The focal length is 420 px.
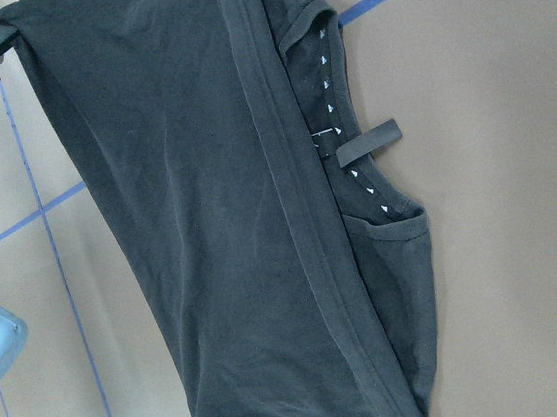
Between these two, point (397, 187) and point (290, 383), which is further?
point (290, 383)

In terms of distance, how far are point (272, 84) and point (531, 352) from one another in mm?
291

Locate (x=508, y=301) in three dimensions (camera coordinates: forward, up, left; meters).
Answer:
(0.303, -0.067, -0.166)

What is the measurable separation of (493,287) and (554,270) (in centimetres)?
4.1

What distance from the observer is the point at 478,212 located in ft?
1.00

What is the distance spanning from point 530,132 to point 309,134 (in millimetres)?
165

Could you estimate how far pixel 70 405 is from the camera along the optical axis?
27.27 inches

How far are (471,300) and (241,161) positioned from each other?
238 mm

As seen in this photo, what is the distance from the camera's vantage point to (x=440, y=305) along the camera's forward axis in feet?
1.08

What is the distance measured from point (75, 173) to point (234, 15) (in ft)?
1.10

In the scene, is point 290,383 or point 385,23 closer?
point 385,23

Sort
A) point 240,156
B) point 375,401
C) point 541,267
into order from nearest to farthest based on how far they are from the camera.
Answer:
point 541,267 < point 375,401 < point 240,156

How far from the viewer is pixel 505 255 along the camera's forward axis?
0.30 m

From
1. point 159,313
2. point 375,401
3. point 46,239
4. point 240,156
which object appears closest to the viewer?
point 375,401

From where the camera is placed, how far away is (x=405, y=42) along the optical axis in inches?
12.31

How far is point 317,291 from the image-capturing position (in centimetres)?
37.2

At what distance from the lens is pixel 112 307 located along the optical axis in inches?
22.85

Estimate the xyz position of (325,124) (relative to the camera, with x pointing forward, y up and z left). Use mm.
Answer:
(358, 72, -40)

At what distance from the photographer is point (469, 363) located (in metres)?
0.33

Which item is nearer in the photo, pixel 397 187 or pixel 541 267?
pixel 541 267

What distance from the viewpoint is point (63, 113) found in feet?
1.78

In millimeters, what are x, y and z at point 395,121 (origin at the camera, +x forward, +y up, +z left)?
(325, 67, -90)

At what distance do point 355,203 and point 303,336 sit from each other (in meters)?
0.14
